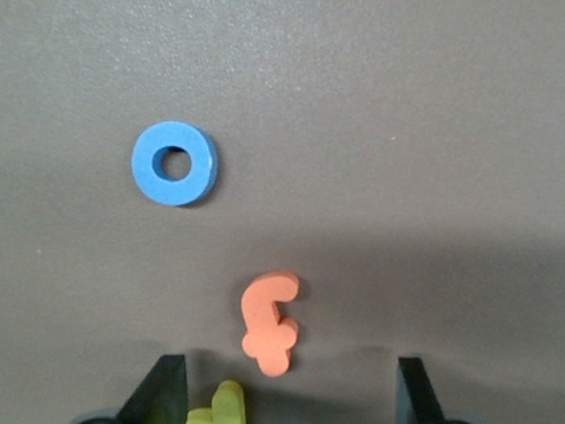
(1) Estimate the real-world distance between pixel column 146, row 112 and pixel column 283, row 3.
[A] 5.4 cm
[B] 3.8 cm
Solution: A
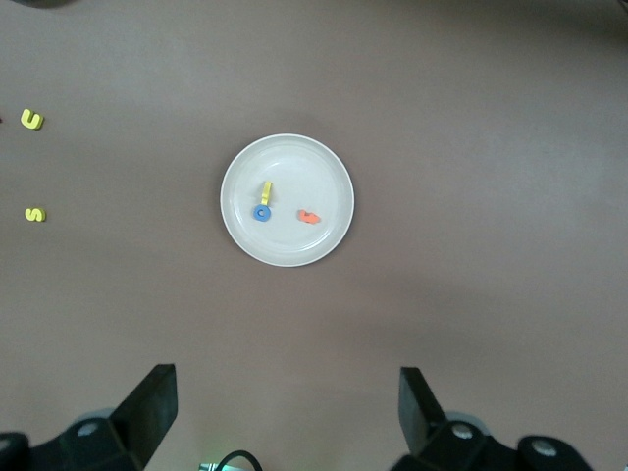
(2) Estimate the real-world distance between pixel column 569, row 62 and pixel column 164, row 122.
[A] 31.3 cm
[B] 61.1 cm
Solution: B
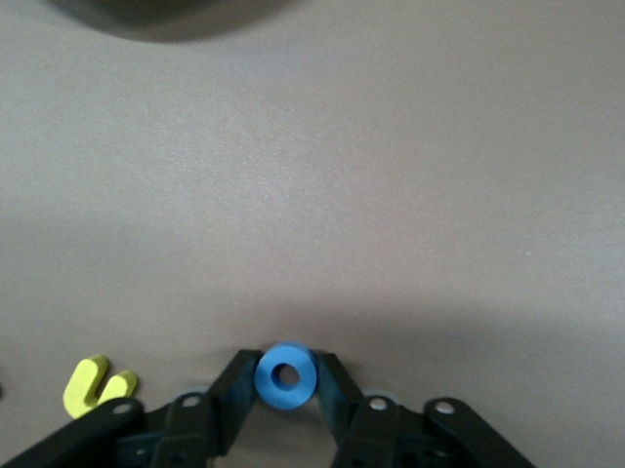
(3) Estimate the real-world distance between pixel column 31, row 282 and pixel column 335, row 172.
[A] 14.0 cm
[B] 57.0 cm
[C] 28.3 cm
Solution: A
